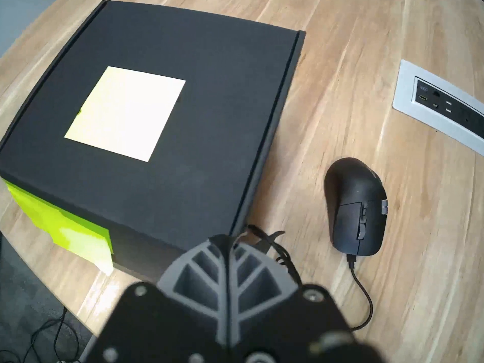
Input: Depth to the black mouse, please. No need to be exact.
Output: 272 mm
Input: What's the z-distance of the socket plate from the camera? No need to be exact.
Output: 348 mm
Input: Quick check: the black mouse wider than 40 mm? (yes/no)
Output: yes
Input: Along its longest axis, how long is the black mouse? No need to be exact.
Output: 122 mm
